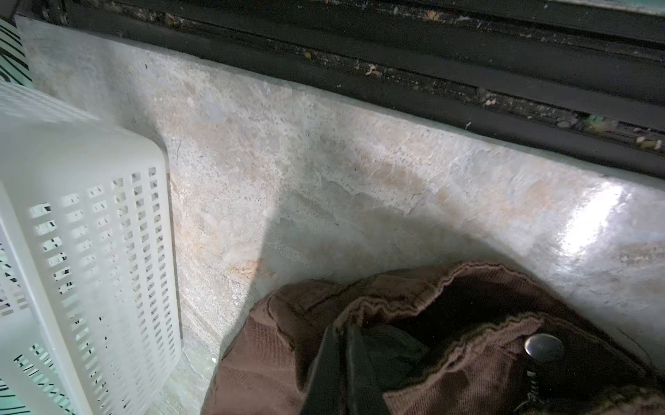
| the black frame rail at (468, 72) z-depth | 0.129 m. |
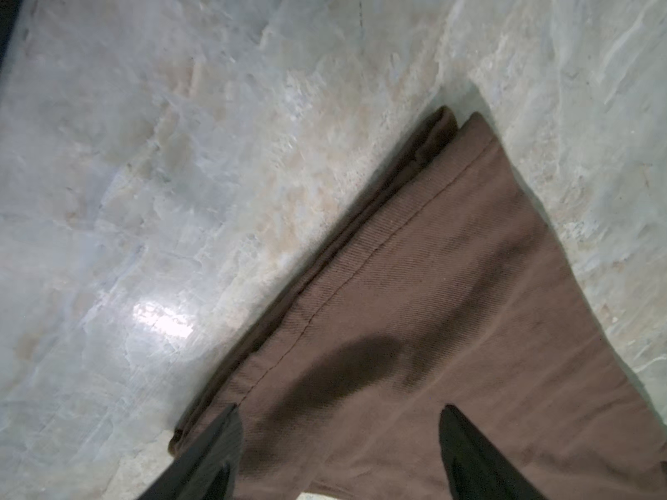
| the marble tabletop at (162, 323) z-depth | 0.131 m. |
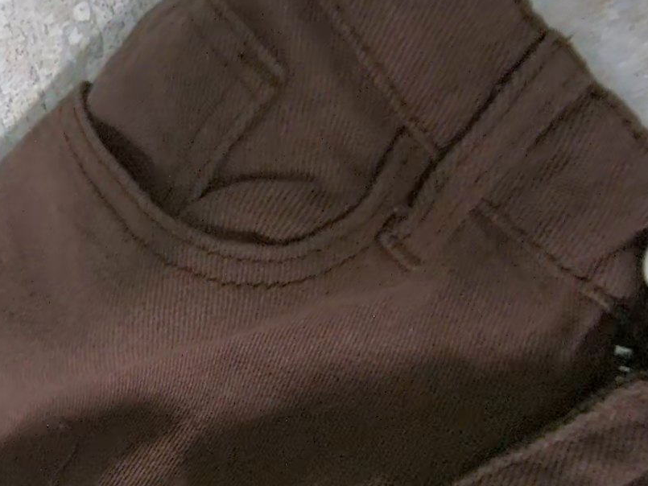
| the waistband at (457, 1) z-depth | 0.126 m. |
